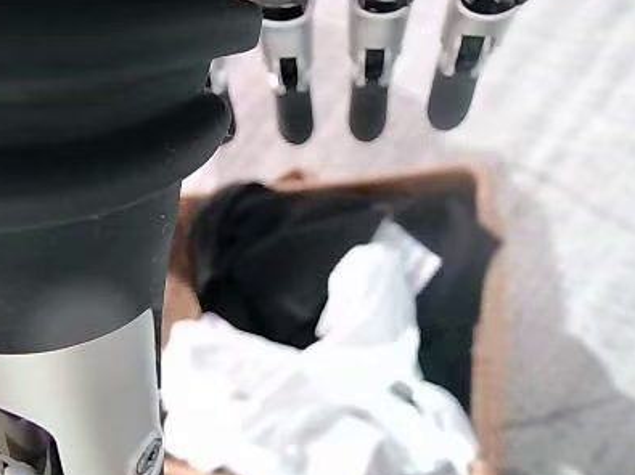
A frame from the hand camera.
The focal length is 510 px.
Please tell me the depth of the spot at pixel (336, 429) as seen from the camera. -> 0.353 metres.
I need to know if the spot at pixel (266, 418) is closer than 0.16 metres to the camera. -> no
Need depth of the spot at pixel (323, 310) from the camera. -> It's 0.440 metres away.
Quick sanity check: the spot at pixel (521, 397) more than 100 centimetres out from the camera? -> no
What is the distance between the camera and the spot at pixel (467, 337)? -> That's 0.393 metres.
